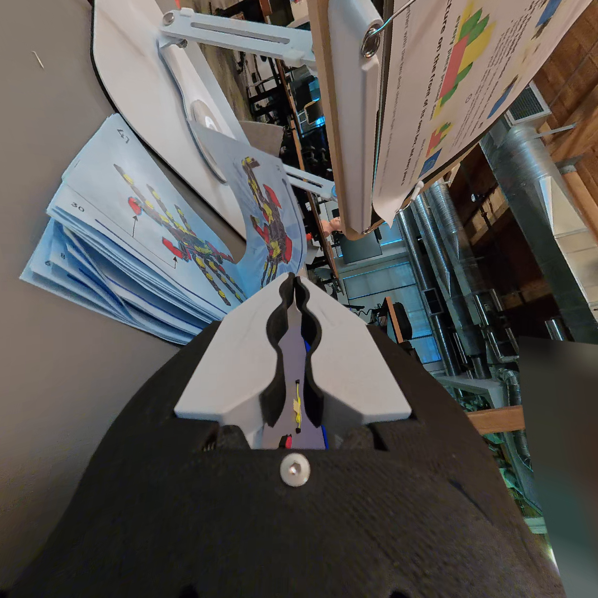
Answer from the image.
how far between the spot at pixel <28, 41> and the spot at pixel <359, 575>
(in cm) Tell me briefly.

~20.5 centimetres

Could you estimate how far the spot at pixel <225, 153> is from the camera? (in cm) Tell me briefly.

Estimated at 17.7 centimetres.

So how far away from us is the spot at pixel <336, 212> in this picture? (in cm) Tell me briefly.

Roughly 410.7 centimetres.

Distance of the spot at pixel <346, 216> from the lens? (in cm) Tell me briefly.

The depth is 28.5 centimetres.

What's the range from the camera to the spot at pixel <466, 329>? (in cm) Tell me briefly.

The spot at pixel <466, 329> sits about 490.8 centimetres away.

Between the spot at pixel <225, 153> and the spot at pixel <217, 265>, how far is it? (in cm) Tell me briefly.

It's about 8.0 centimetres.

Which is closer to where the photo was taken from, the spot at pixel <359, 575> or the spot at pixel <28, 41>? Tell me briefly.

It's the spot at pixel <359, 575>.

